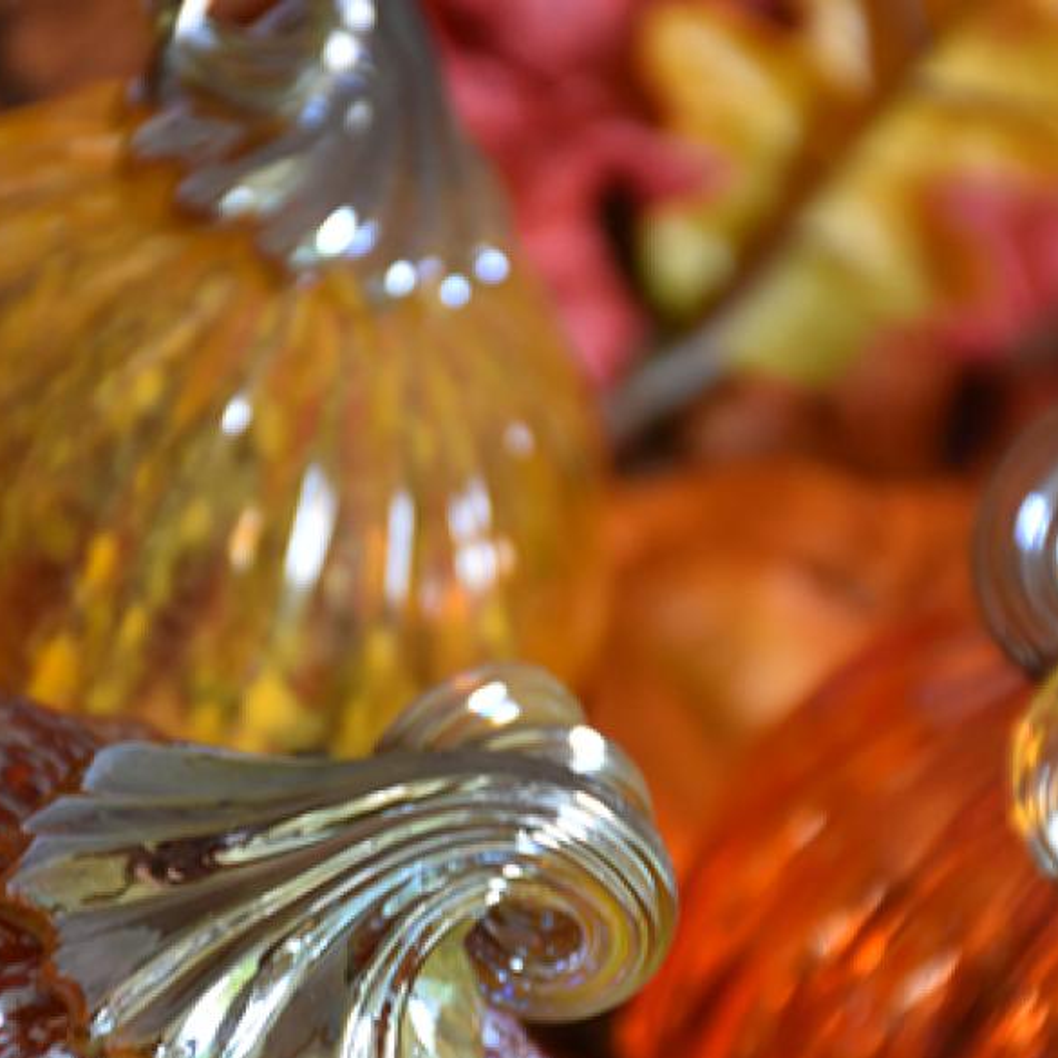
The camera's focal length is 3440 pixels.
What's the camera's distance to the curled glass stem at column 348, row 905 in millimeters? 332mm.
